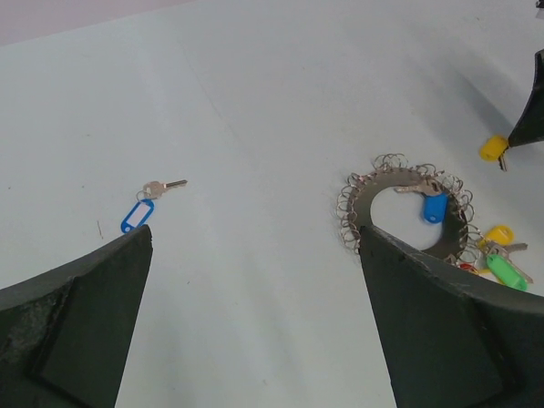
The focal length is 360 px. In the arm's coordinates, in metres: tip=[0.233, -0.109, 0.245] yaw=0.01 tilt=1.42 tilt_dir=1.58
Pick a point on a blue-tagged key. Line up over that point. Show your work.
Blue-tagged key: at (436, 203)
Spot straight below the gripper: (256, 333)
Offset right in the picture ≈ 0.215 m
Offset up in the picture ≈ 0.143 m
Picture right, in the arm's axes = (cos(yaw), sin(yaw)) = (cos(0.01), sin(0.01)) = (1.000, 0.010)
Picture up, in the arm's axes = (-sin(yaw), cos(yaw)) = (-0.010, 1.000)
Move = offset right · picture right + offset up · picture up = 0.215 · (1.000, 0.010) + 0.143 · (-0.010, 1.000) = (0.214, 0.145) m
Target = tip + move = (0.233, -0.109) + (0.214, 0.145) = (0.447, 0.036) m
Length of the move = √(0.214² + 0.145²) = 0.258 m
Lined up already (within 0.02 m)? 0.258 ≥ 0.02, so no
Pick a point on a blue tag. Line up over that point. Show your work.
Blue tag: at (142, 209)
Spot straight below the gripper: (256, 333)
Offset right in the picture ≈ -0.135 m
Offset up in the picture ≈ 0.138 m
Picture right, in the arm's axes = (cos(yaw), sin(yaw)) = (cos(0.01), sin(0.01)) = (1.000, 0.010)
Picture up, in the arm's axes = (-sin(yaw), cos(yaw)) = (-0.010, 1.000)
Move = offset right · picture right + offset up · picture up = -0.135 · (1.000, 0.010) + 0.138 · (-0.010, 1.000) = (-0.136, 0.137) m
Target = tip + move = (0.233, -0.109) + (-0.136, 0.137) = (0.097, 0.028) m
Length of the move = √((-0.136)² + 0.137²) = 0.193 m
Lined up already (within 0.02 m)? 0.193 ≥ 0.02, so no
